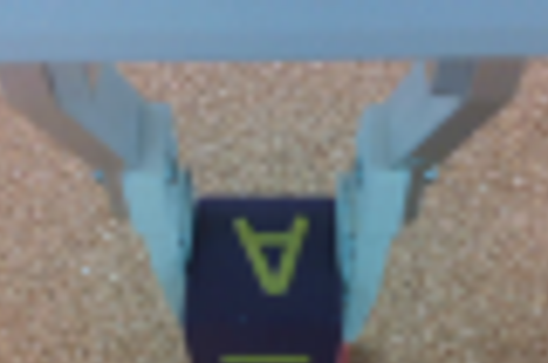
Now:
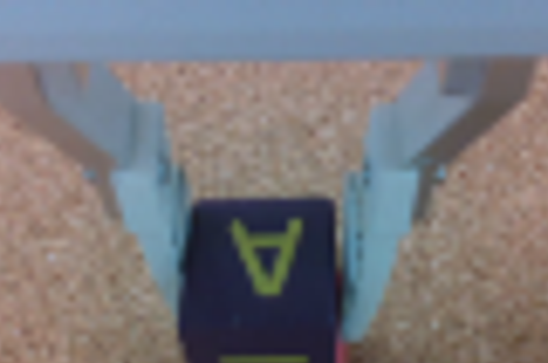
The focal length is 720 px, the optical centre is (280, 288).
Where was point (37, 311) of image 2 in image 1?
[72, 317]
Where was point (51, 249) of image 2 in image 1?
[85, 261]
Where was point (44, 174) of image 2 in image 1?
[78, 190]
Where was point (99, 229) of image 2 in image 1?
[127, 242]
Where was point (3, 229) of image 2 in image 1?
[42, 241]
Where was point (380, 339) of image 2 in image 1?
[376, 349]
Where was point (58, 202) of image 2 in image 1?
[91, 216]
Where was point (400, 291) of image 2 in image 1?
[398, 305]
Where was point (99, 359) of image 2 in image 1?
[127, 362]
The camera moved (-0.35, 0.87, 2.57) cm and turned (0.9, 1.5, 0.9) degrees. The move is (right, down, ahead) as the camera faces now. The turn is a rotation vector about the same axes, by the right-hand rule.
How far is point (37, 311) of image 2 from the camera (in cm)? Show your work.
Match in image 1: (72, 317)
Lens distortion: small
Corrected for the turn = (72, 317) rotated by (-0.9, -1.5, -0.9) degrees = (52, 332)
Shift in y = 332 - 311 = 21 px
Pixels from centre = 332 - 288 = 44 px
Depth = (focal length · move down - pixels from centre · move ahead) / shift = (720 · 0.87 - 44 · 2.57) / 21 = (626.4 - 113.08) / 21 = 513.32 / 21 = 24.4 cm
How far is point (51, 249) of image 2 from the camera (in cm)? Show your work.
Match in image 1: (85, 261)
Lens distortion: small
Corrected for the turn = (85, 261) rotated by (-0.9, -1.5, -0.9) degrees = (64, 275)
Shift in y = 275 - 249 = 26 px
Pixels from centre = 275 - 288 = -13 px
Depth = (focal length · move down - pixels from centre · move ahead) / shift = (720 · 0.87 - (-13) · 2.57) / 26 = (626.4 - (-33.41)) / 26 = 659.81 / 26 = 25.4 cm
